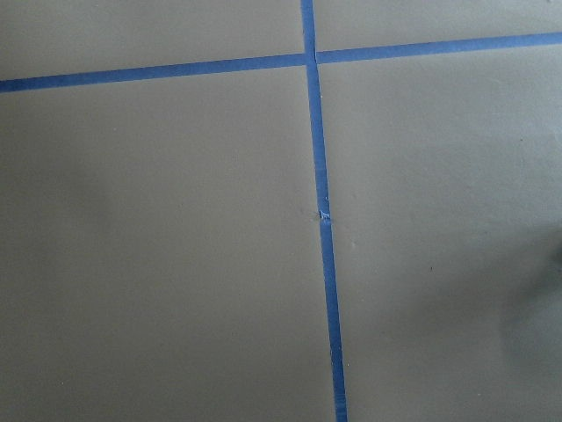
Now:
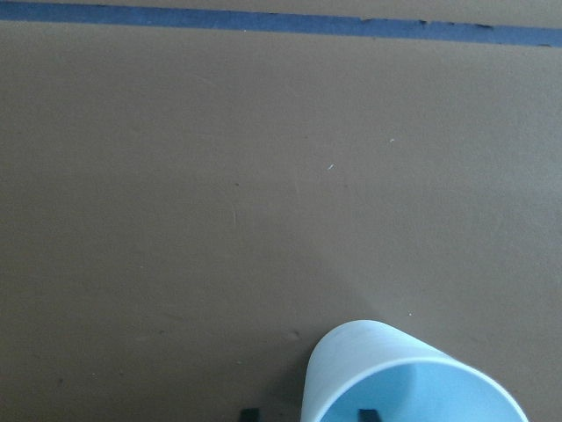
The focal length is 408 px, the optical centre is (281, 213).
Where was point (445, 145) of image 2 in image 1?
out of view
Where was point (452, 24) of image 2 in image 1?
out of view
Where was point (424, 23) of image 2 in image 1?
out of view
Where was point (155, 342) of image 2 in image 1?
[483, 238]
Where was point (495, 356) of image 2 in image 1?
out of view
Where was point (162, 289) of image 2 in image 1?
[484, 207]
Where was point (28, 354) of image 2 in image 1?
[411, 255]
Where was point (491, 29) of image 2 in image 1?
out of view
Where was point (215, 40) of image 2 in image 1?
[499, 55]
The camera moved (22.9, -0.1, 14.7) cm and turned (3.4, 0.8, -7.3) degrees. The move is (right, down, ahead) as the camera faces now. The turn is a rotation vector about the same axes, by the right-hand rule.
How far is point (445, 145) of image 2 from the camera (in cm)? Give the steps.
In image 1: out of view, so can't triangulate
Estimated depth ≈ 21.1 cm
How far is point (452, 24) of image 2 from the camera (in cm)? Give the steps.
In image 1: out of view, so can't triangulate
Estimated depth ≈ 21.2 cm
